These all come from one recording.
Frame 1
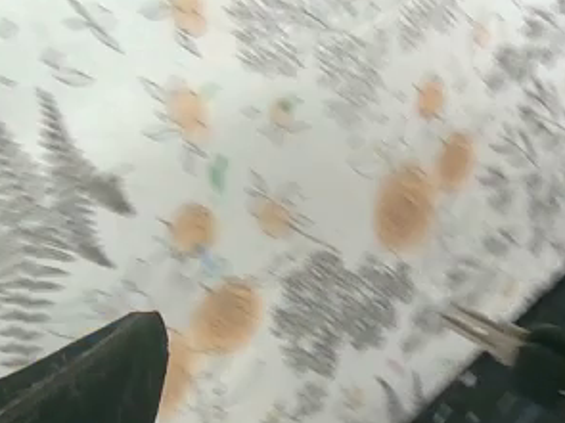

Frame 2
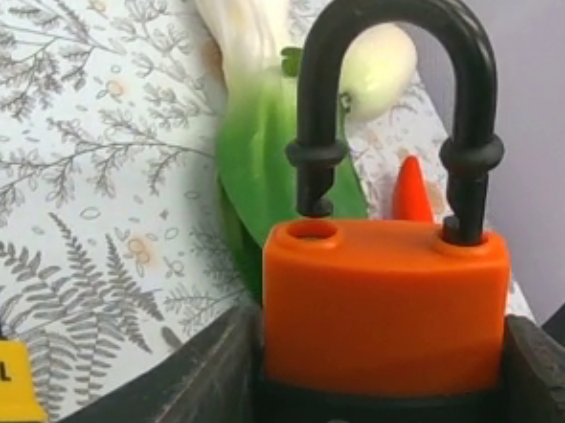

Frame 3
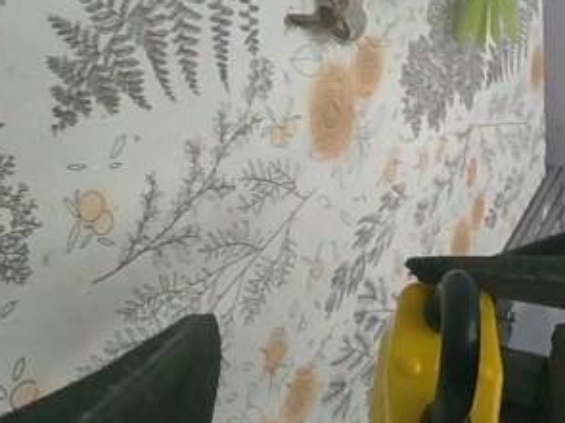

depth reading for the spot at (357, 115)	388 mm
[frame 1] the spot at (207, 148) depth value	280 mm
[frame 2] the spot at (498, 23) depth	661 mm
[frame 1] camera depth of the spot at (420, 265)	367 mm
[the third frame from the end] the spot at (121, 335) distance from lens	134 mm
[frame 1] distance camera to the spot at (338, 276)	332 mm
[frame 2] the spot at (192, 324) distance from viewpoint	385 mm
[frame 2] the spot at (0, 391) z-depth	280 mm
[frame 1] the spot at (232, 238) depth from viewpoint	293 mm
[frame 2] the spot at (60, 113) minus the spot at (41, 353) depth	64 mm
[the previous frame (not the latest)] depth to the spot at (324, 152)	125 mm
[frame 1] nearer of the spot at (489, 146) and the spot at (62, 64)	the spot at (62, 64)
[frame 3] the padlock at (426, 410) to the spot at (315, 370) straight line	234 mm
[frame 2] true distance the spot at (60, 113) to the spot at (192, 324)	123 mm
